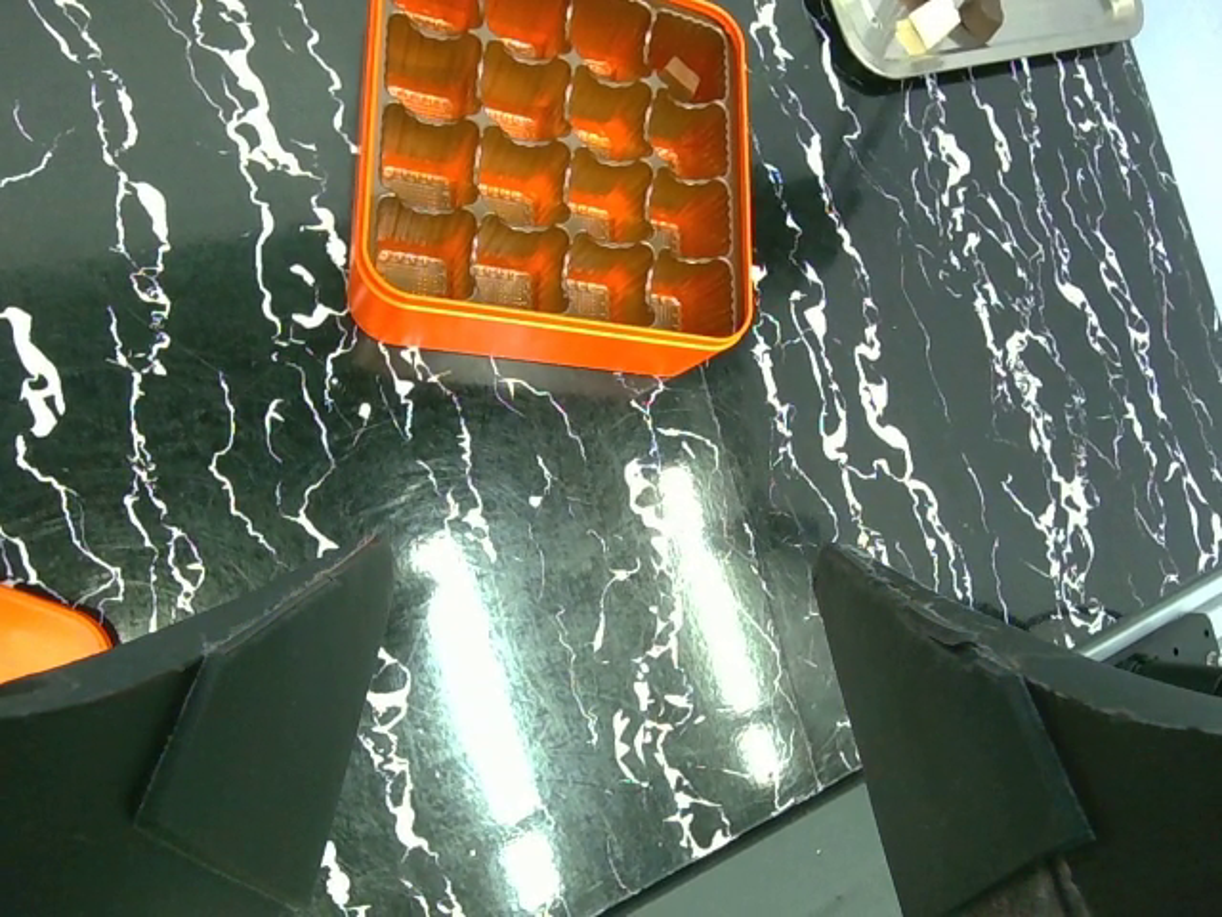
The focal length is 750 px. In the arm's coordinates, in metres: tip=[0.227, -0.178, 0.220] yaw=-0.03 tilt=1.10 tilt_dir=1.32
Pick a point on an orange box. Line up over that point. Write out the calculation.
Orange box: pixel (554, 214)
Going straight down, the gripper lands at: (426, 584)
Offset right in the picture ≈ 0.045 m
Offset up in the picture ≈ 0.176 m
Picture right, in the arm's axes = (cos(yaw), sin(yaw)) = (cos(-0.03), sin(-0.03)) = (1.000, -0.030)
Picture up, in the arm's axes = (-sin(yaw), cos(yaw)) = (0.030, 1.000)
Move = offset right · picture right + offset up · picture up = 0.045 · (1.000, -0.030) + 0.176 · (0.030, 1.000) = (0.050, 0.175) m
Goal = tip + move = (0.227, -0.178) + (0.050, 0.175) = (0.277, -0.003) m
Length of the move = √(0.050² + 0.175²) = 0.182 m
Lined up before the move (within 0.02 m)? 0.182 ≥ 0.02, so no
